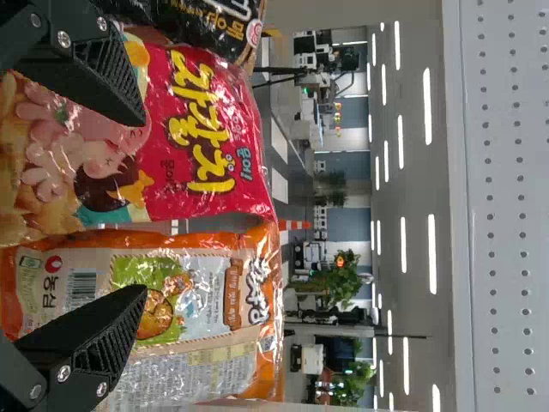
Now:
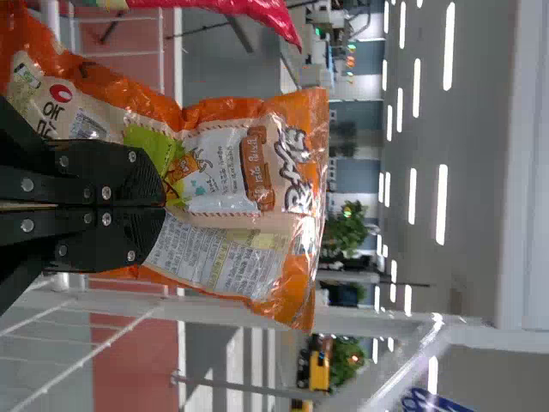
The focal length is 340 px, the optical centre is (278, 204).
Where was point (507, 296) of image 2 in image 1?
[462, 401]
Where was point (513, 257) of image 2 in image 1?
[464, 369]
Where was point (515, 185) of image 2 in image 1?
[460, 313]
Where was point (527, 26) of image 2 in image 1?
[457, 197]
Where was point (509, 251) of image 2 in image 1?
[460, 365]
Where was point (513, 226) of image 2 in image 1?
[461, 344]
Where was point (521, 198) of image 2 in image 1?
[465, 323]
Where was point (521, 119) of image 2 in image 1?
[460, 263]
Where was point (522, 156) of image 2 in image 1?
[463, 291]
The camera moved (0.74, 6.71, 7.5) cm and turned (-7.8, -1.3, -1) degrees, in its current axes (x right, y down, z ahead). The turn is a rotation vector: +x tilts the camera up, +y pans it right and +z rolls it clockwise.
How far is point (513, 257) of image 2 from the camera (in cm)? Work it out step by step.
Same point in image 1: (464, 369)
Lens distortion: small
Without the rotation = (464, 369) rotated by (7.8, 1.3, 1) degrees = (461, 320)
Shift in y = 320 - 257 = 63 px
Pixels from centre = 320 - 204 = 116 px
Depth = (focal length · move down - pixels from centre · move ahead) / shift = (340 · 6.71 - 116 · 7.5) / 63 = (2281.4 - 870) / 63 = 1411.4 / 63 = 22.4 cm
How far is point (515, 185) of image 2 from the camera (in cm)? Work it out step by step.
Same point in image 1: (460, 313)
Lens distortion: small
Without the rotation = (460, 313) rotated by (7.8, 1.3, 1) degrees = (462, 268)
Shift in y = 268 - 185 = 83 px
Pixels from centre = 268 - 204 = 64 px
Depth = (focal length · move down - pixels from centre · move ahead) / shift = (340 · 6.71 - 64 · 7.5) / 83 = (2281.4 - 480) / 83 = 1801.4 / 83 = 21.7 cm
